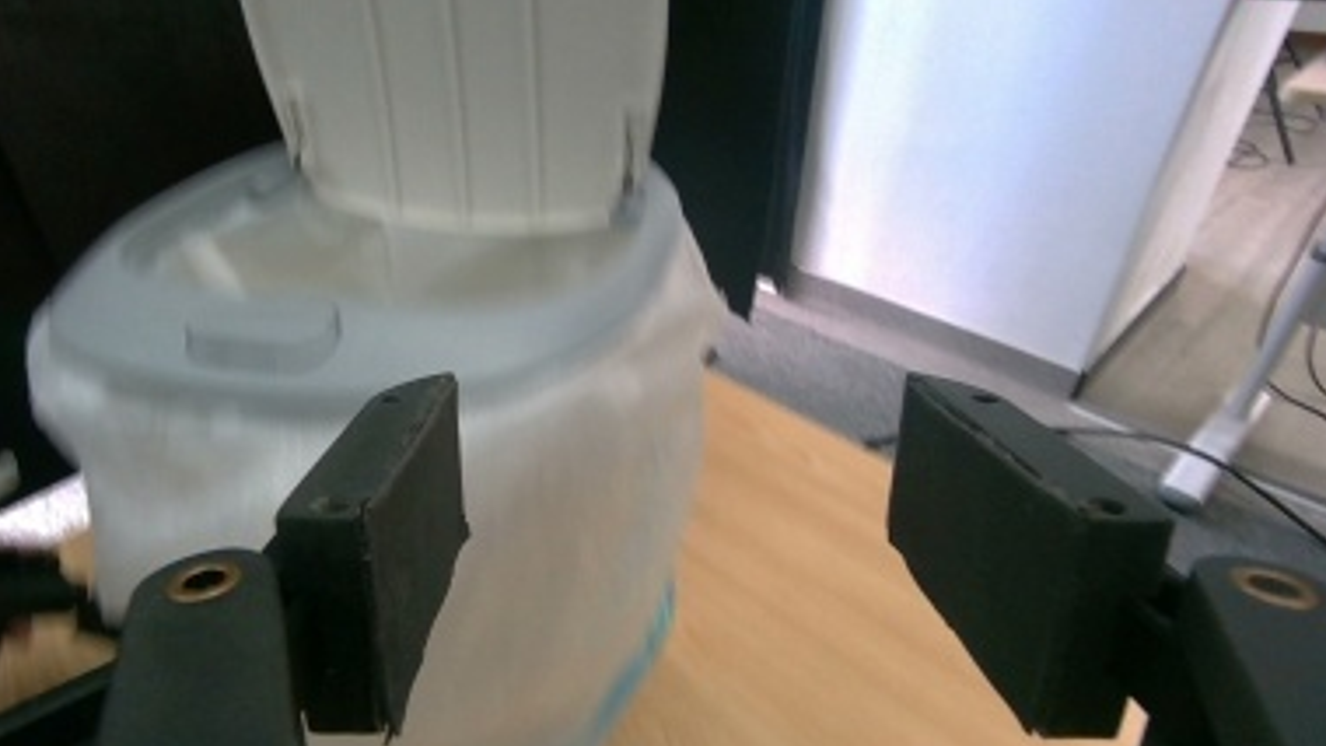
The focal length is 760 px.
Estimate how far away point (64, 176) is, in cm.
100.0
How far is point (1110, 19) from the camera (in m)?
1.32
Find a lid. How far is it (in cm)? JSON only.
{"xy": [306, 271], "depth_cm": 31.3}
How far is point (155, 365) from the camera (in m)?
0.19
